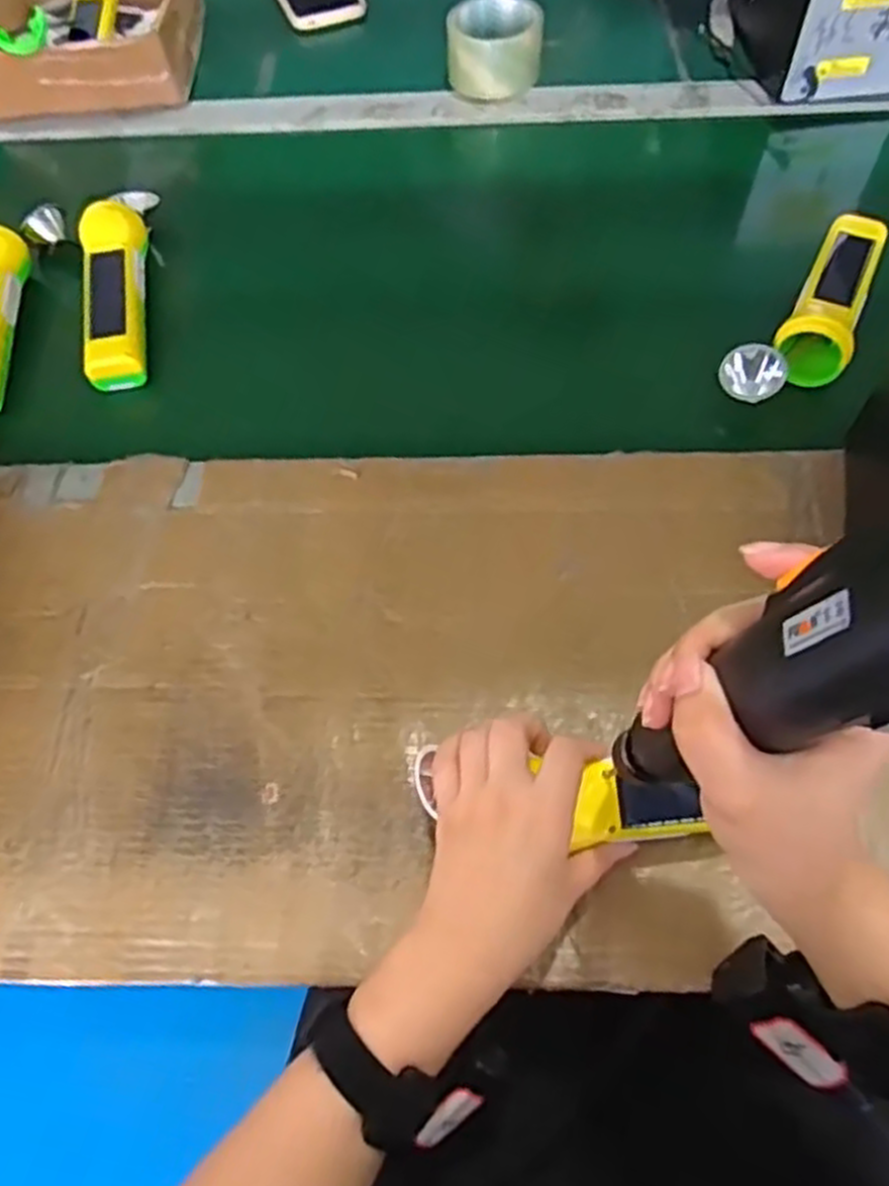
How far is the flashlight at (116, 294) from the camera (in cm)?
64.1
